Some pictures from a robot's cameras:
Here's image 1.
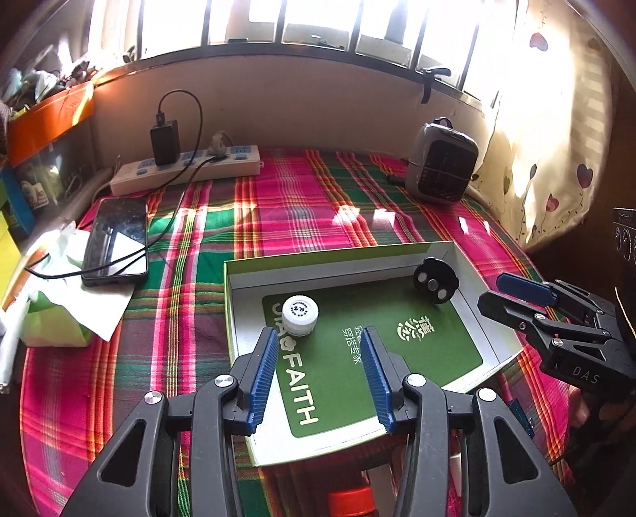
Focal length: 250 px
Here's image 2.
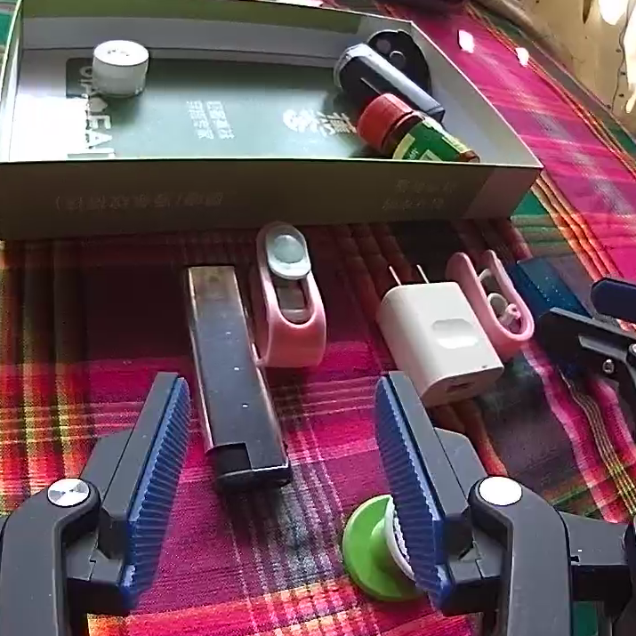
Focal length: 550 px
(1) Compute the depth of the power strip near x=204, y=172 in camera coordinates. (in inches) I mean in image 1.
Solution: 12.6
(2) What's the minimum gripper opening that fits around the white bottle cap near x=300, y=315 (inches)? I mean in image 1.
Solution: 1.1
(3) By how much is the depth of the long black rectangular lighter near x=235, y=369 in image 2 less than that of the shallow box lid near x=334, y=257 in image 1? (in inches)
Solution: 2.0
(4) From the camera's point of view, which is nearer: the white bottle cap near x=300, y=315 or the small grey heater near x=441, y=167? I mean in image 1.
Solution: white bottle cap
